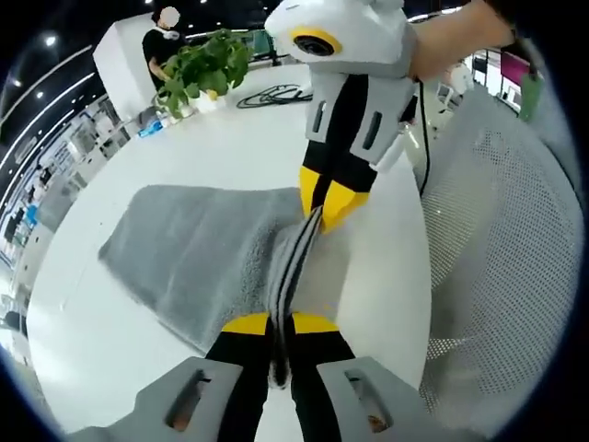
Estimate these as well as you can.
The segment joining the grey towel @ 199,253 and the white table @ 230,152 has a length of 0.23 meters.
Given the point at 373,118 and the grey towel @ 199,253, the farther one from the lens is the grey towel @ 199,253.
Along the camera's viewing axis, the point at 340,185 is 0.14 meters out.
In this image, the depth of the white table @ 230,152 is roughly 0.34 meters.
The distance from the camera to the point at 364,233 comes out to 0.20 meters.
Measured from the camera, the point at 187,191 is 0.26 meters away.
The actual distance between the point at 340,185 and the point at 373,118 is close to 0.05 meters.
